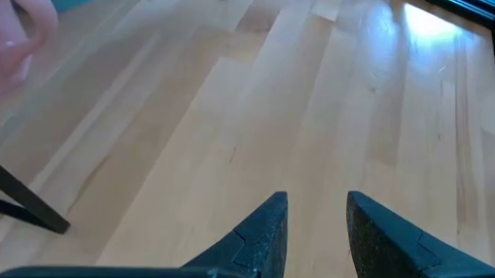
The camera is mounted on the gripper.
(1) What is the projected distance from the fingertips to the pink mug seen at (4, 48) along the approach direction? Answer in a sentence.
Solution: For the fingertips to be even with the pink mug seen at (4, 48), the arm must advance 3.2in.
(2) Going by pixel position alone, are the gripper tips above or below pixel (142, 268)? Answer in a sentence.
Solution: The gripper tips appear above pixel (142, 268) in the image.
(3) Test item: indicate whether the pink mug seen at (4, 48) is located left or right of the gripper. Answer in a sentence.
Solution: To grasp the pink mug seen at (4, 48), the jaws have to slide left.
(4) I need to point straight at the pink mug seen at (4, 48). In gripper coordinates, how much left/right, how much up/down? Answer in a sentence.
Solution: The alignment correction needed for the pink mug seen at (4, 48) in the tool frame is 6.5in to the left and 1.9in up.
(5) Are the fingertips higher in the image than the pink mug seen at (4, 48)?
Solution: No.
